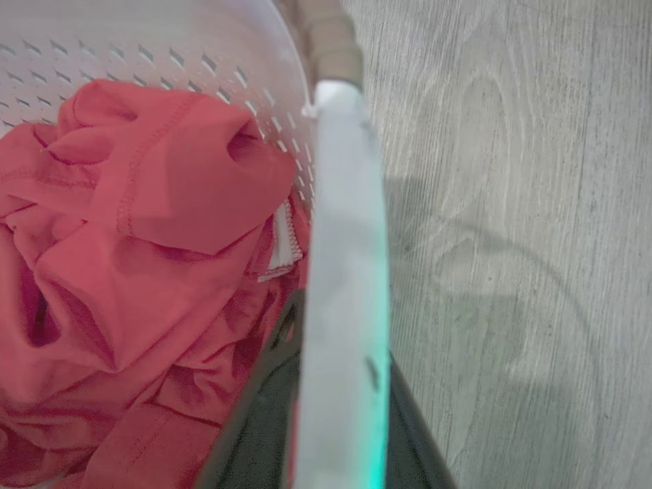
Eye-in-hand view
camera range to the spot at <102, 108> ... 4.9 in.
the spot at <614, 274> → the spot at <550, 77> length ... 5.3 in.
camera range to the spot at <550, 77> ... 8.5 in.
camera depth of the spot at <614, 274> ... 8.3 in.
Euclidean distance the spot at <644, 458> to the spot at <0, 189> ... 15.1 in.
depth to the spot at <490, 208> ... 8.6 in.
